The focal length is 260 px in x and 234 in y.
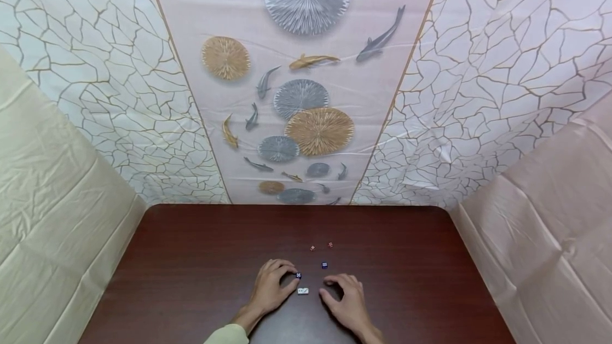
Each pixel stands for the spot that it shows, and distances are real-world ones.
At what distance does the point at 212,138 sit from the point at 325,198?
1.350 feet

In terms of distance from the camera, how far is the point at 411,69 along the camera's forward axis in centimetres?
46.8

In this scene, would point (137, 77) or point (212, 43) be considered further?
point (137, 77)

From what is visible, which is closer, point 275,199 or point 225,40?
point 225,40

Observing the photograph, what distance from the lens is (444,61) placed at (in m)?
0.453

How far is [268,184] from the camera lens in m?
0.769

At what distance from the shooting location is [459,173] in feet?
2.196

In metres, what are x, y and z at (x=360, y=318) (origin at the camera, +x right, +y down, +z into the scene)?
(0.119, 0.354, 0.582)

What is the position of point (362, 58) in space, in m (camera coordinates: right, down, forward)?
(0.096, -0.214, 0.445)

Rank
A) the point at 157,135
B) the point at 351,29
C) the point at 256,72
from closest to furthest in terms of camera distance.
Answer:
1. the point at 351,29
2. the point at 256,72
3. the point at 157,135

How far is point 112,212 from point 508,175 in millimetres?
978

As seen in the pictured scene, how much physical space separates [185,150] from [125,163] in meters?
0.185

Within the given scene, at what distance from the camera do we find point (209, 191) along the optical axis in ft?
2.664

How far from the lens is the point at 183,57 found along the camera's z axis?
445 mm

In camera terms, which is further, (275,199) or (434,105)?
(275,199)

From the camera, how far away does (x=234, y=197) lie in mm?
847

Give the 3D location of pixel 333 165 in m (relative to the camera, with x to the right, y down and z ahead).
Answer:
(0.071, -0.018, 0.684)

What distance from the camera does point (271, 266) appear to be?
69.8 centimetres

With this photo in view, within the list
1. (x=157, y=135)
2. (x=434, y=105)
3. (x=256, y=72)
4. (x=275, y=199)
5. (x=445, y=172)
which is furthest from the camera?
(x=275, y=199)

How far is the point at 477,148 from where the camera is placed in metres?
0.580

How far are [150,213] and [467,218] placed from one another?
39.49 inches

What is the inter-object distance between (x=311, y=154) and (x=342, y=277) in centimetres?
34.5

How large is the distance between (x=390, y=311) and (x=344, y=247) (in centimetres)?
20.8
